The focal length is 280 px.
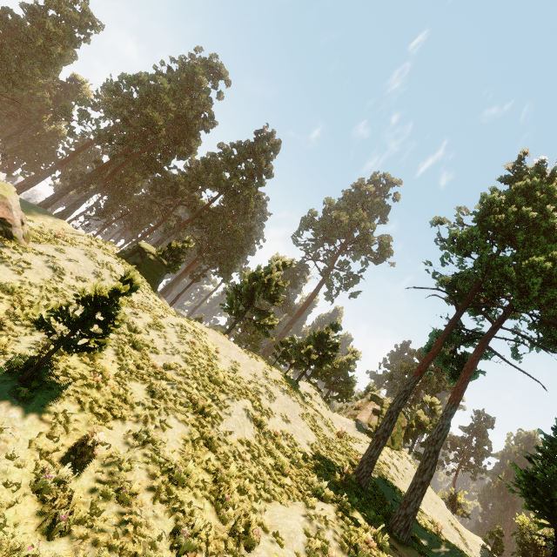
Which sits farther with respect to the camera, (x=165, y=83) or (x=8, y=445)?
(x=165, y=83)

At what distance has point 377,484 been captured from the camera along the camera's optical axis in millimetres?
15688

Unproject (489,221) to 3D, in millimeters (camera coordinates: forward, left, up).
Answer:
(16219, -12291, 3320)

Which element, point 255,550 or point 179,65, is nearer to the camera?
point 255,550

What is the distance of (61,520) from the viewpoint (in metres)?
4.92

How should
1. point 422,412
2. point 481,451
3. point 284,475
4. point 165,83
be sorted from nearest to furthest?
point 284,475, point 422,412, point 165,83, point 481,451

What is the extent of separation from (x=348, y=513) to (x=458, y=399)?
26.7 ft

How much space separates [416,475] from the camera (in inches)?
480

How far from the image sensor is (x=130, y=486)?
6.20m

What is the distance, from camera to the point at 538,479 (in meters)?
11.0

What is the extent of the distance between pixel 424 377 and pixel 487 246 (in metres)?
36.9

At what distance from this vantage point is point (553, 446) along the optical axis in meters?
12.4

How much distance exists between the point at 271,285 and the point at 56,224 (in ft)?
88.0

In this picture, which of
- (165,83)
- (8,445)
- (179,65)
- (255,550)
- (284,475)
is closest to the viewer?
(8,445)

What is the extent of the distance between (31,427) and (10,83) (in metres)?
63.0

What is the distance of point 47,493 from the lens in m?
5.17

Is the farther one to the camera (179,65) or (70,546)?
(179,65)

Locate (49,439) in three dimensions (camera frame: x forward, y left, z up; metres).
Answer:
(6.13, 5.05, -3.55)

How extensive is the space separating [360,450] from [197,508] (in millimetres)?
16089

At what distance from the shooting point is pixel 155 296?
21062mm

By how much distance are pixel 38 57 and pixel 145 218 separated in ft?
94.7

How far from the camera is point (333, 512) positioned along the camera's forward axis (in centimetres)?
893

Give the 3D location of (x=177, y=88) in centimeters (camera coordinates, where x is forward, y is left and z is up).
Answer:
(4444, 1618, 3034)
